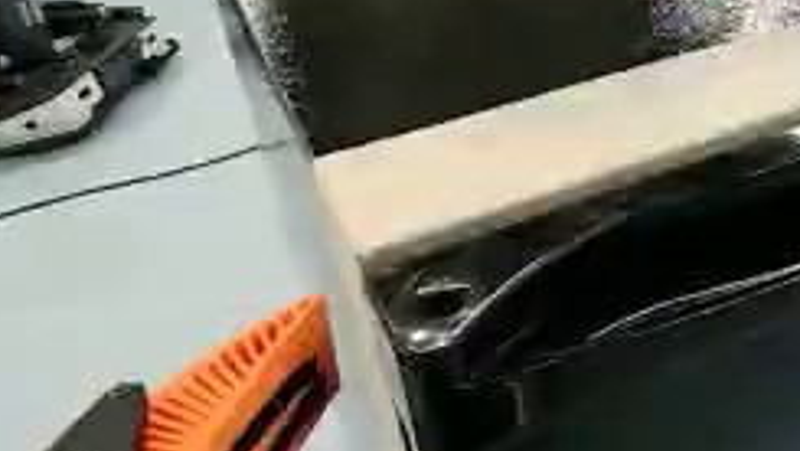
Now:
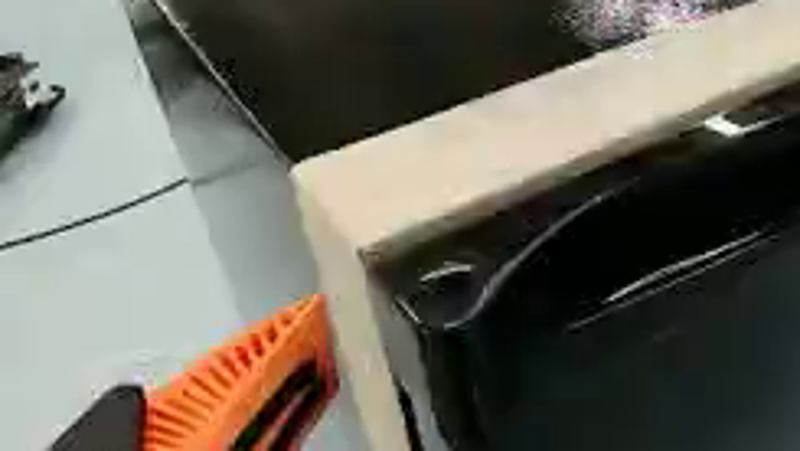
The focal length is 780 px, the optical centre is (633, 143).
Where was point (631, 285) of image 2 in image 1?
[642, 312]
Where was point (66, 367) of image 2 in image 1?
[154, 305]
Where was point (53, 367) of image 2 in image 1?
[142, 304]
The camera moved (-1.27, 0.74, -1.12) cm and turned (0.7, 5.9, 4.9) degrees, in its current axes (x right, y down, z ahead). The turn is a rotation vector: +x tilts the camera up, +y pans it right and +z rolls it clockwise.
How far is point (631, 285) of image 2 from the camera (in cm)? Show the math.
Match in image 1: (642, 312)
Lens distortion: small
Without the rotation = (642, 312) rotated by (-0.7, -5.9, -4.9) degrees = (576, 325)
Disparity in x = 576 - 631 = -55 px
Pixels from centre = 576 - 633 = -57 px
Depth = (focal length * move right - pixels from centre * move ahead) / disparity = (780 * (-1.27) - (-57) * (-1.12)) / (-55) = (-990.6 - 63.84) / (-55) = -1054.44 / (-55) = 19.2 cm
